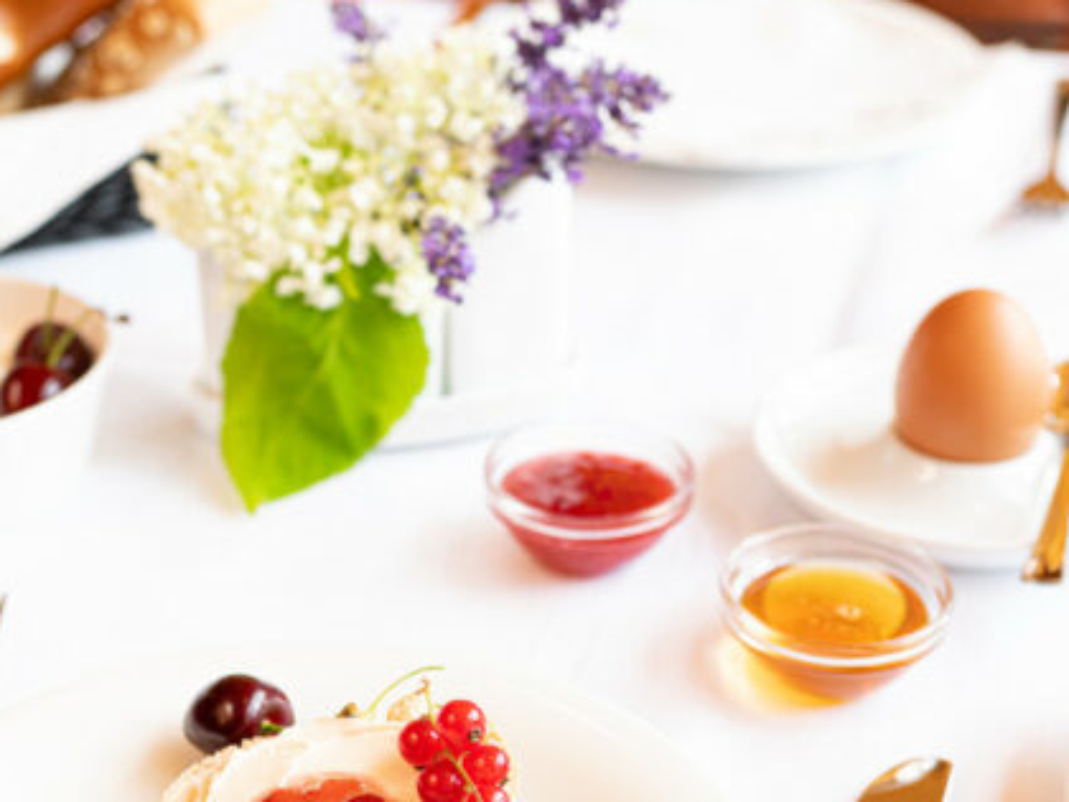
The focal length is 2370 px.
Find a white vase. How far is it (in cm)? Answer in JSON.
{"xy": [472, 334], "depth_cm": 77.7}
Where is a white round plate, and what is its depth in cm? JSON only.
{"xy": [787, 70], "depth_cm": 102.9}
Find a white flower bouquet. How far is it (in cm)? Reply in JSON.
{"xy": [370, 212], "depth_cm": 73.0}
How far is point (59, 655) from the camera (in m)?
0.697
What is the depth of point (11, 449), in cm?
73.1
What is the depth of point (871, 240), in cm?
93.3
